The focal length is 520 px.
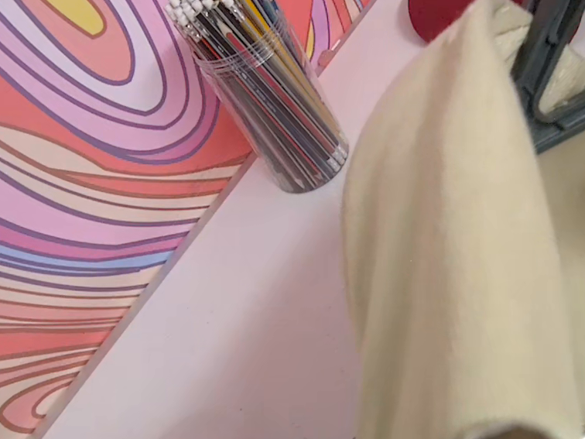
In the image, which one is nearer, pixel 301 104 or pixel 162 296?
pixel 301 104

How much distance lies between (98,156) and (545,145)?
45.1 centimetres

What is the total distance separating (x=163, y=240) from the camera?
1.927ft

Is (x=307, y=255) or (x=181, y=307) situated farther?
(x=181, y=307)

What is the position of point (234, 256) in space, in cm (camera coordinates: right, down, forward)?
(-5.1, 3.5, 52.5)

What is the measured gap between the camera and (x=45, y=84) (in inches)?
19.17

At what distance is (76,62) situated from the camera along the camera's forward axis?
0.501m

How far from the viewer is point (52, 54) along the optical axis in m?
0.486

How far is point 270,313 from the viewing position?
46.0 cm

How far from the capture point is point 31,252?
1.654 ft

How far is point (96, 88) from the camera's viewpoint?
516mm

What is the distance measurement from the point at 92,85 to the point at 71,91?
0.062ft

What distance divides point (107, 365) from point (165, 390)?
79 mm

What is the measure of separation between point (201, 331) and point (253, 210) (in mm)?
129

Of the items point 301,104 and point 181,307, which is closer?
point 301,104

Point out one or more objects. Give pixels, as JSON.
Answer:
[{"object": "beige baseball cap", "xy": [490, 280]}]

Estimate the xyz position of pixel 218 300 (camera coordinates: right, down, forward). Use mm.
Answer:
(-63, 71, 500)

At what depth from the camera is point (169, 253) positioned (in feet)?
1.950
